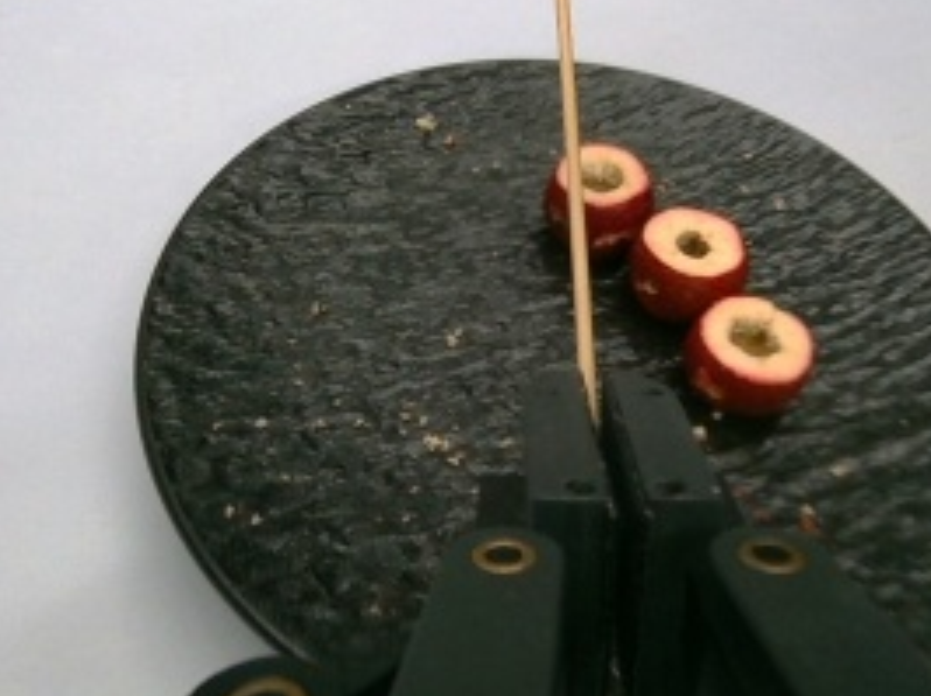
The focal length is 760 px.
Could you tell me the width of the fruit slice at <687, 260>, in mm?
about 29mm

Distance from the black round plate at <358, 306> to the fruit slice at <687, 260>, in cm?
about 8.3cm

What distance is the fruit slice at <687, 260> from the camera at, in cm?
about 19.0cm

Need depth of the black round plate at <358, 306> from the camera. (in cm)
about 18.9cm

